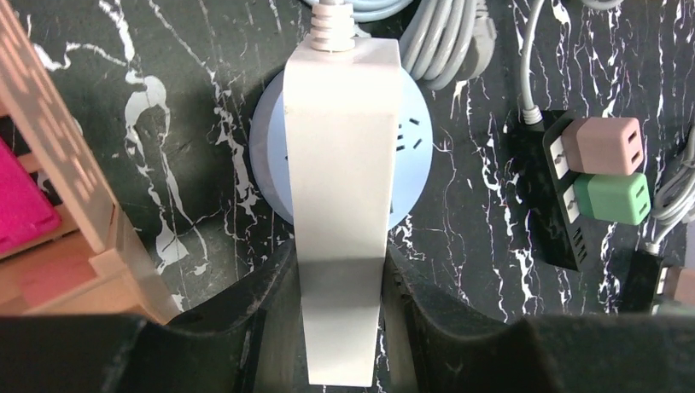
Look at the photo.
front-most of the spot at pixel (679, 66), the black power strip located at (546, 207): The black power strip located at (546, 207)
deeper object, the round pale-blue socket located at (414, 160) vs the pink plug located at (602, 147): The pink plug
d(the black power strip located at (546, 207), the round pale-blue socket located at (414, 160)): 178 mm
